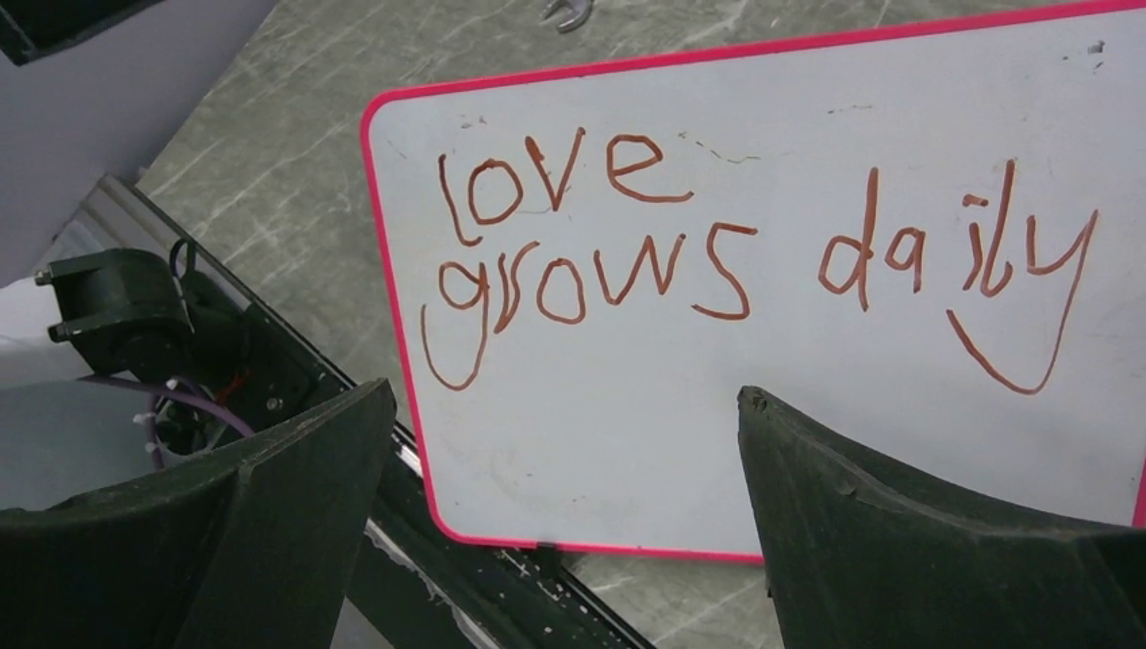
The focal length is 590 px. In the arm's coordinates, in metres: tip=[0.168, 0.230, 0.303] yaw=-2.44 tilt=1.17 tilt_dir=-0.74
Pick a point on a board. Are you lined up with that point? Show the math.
Board: at (822, 217)
Going straight down, the gripper lands at: (677, 451)
Error right in the image ≈ 0.086 m
Error up in the image ≈ 0.112 m
Image right, in the arm's axes = (cos(yaw), sin(yaw)) = (cos(-2.44), sin(-2.44)) = (-0.764, -0.645)
Image up, in the arm's axes = (-sin(yaw), cos(yaw)) = (0.645, -0.764)
Move = error right × image right + error up × image up = 0.086 × (-0.764, -0.645) + 0.112 × (0.645, -0.764) = (0.007, -0.141) m
Target = tip + move = (0.168, 0.230) + (0.007, -0.141) = (0.175, 0.089) m
Length of the move = √(0.007² + (-0.141)²) = 0.141 m
Lined up (within 0.02 m)? 0.141 ≥ 0.02, so no
